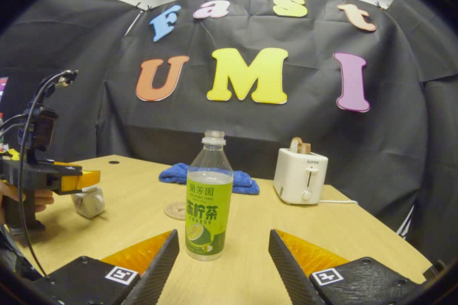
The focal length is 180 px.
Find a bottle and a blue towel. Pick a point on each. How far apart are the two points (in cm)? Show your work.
Bottle: at (209, 175), depth ≈ 20.3 cm
Blue towel: at (172, 175), depth ≈ 59.2 cm
Gap across the image ≈ 18.1 cm
Depth gap = 59.2 − 20.3 = 38.9 cm
Distance = √(gap across the image² + depth gap²) = √(18.1² + 38.9²) = 42.9 cm
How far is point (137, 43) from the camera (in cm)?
92.9
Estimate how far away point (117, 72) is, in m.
0.945
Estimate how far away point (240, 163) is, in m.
0.767
